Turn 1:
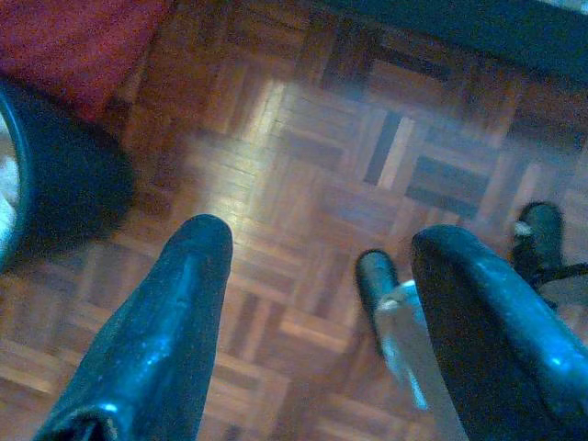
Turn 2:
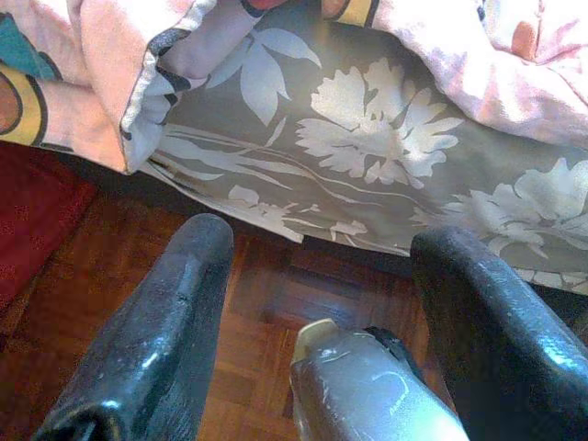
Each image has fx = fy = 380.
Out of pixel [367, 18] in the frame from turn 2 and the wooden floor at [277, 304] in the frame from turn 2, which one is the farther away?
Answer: the wooden floor at [277, 304] in the frame from turn 2
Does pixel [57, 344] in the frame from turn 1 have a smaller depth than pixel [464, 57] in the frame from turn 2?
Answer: no
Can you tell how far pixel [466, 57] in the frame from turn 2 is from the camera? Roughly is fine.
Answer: approximately 20 centimeters
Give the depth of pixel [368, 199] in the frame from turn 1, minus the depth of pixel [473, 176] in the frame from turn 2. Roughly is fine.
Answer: 37 centimeters
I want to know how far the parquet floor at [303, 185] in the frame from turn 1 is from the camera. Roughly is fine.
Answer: approximately 64 centimeters
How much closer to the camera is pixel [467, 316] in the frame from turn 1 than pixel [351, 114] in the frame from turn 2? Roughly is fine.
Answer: 18 centimeters
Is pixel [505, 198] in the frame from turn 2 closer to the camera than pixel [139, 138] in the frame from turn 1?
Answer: yes
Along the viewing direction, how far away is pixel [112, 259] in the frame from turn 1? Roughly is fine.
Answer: approximately 67 centimeters
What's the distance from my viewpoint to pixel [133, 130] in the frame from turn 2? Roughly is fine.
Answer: approximately 19 centimeters
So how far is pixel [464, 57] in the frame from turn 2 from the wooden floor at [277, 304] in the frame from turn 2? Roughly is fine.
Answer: approximately 48 centimeters
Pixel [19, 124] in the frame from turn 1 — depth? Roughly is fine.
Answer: approximately 37 centimeters
